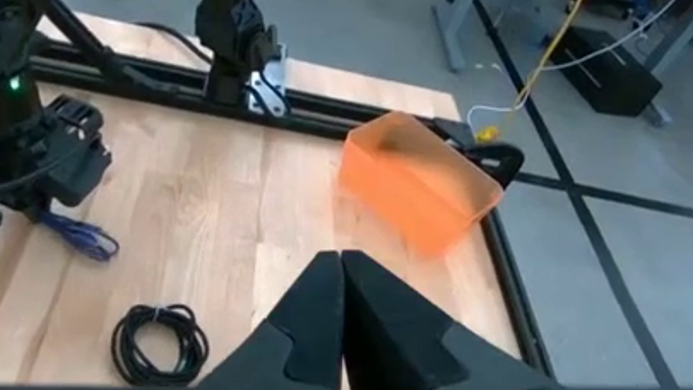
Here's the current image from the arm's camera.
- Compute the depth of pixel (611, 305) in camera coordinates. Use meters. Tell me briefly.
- The camera is 1.97 meters from pixel (611, 305).
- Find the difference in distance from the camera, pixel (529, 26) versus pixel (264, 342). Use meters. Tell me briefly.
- My estimate is 3.40 meters.
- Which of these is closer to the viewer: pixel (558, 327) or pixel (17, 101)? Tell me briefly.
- Should be pixel (17, 101).
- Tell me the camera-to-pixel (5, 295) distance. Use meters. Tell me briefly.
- Maybe 0.48 meters.
